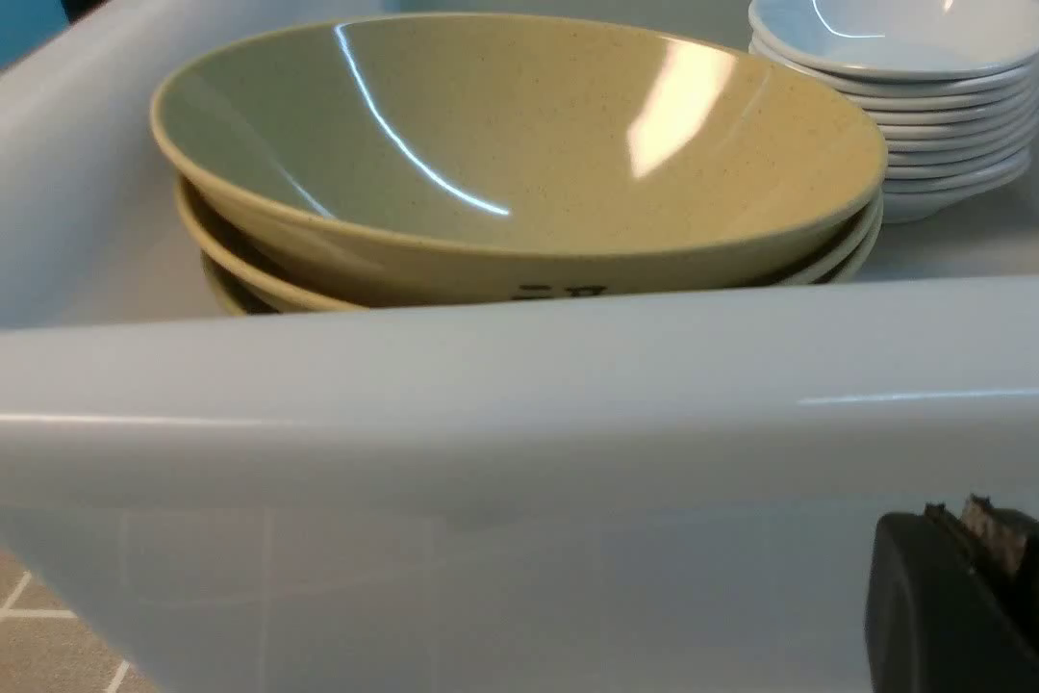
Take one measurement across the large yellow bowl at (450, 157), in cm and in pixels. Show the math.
Physical span ~ 19.1 cm
Edge pixels: (177, 167), (884, 141)
Span in pixels = sqrt((884 - 177)**2 + (167 - 141)**2) = 707 px
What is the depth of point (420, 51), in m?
0.34
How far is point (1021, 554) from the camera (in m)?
0.10
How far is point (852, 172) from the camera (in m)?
0.26
